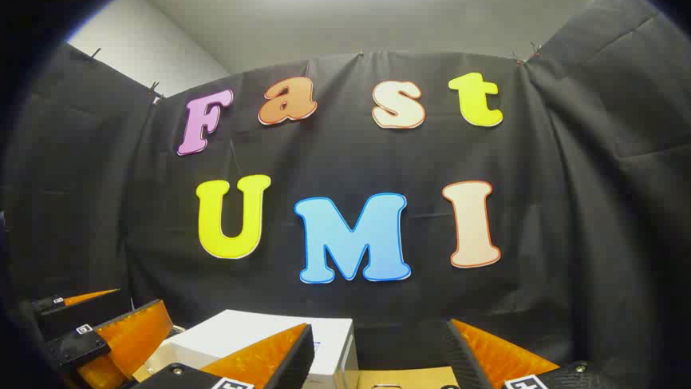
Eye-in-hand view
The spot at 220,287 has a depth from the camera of 766 mm.
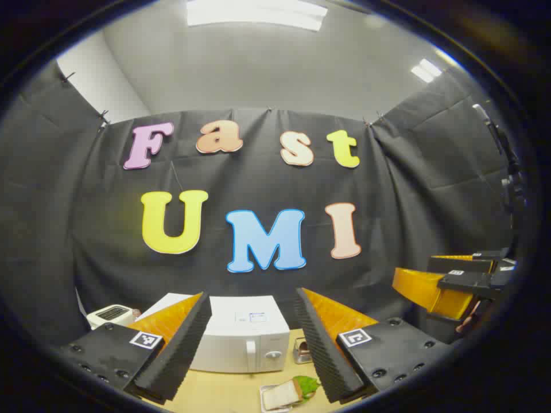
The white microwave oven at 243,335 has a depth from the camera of 351 mm.
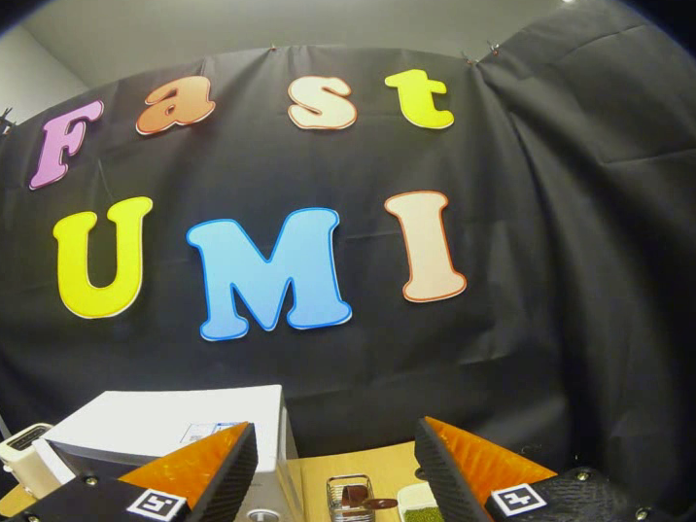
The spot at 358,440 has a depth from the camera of 629 mm.
